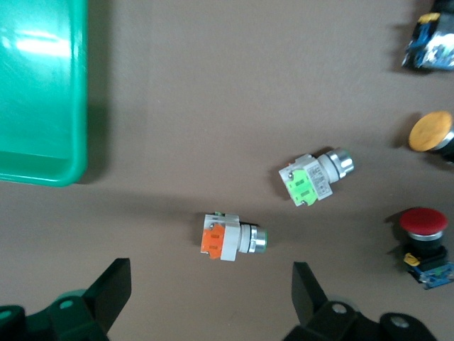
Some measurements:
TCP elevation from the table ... 12.0 centimeters
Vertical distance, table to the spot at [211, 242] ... 2.8 centimeters
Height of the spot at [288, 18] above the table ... 0.0 centimeters
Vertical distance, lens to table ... 26.1 centimeters
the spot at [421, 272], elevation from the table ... 2.8 centimeters
